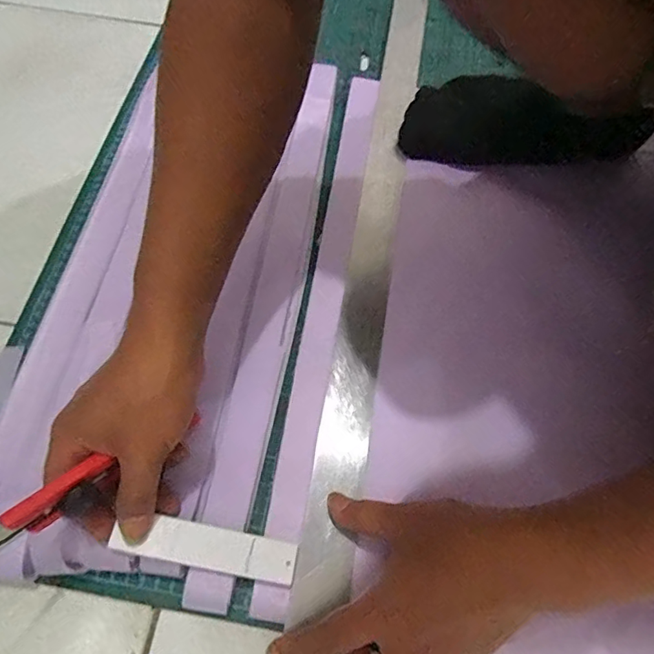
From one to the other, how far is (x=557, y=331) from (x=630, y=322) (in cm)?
5.0

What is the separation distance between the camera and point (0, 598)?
1.016ft

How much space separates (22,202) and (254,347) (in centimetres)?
26.6

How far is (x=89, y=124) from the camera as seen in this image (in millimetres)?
525

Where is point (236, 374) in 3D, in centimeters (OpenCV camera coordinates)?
(-7.0, 3.7, 38.1)

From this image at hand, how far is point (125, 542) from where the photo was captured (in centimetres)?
29.8

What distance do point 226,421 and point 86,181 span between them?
0.913 feet

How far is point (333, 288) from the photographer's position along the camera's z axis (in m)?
0.429

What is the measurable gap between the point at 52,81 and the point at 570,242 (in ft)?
1.828

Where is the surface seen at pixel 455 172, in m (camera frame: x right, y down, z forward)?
(0.124, -0.149, 0.495)

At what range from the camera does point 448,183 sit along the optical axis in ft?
1.608

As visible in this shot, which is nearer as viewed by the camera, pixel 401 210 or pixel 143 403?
pixel 143 403

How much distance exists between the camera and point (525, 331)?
41.2 centimetres

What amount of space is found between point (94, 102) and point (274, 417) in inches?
16.28

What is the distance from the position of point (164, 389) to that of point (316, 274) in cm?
18.9

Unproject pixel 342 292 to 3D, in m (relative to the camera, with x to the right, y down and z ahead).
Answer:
(0.013, -0.029, 0.429)

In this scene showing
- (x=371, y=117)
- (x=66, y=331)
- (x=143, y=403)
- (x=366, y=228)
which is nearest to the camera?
(x=143, y=403)

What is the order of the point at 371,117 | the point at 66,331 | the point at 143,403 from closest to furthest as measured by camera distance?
the point at 143,403
the point at 66,331
the point at 371,117

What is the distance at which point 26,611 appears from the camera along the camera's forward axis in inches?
12.18

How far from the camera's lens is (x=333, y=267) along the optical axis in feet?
1.428

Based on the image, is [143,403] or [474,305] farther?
[474,305]

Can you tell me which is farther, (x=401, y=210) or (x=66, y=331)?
(x=401, y=210)

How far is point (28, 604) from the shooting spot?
1.019ft
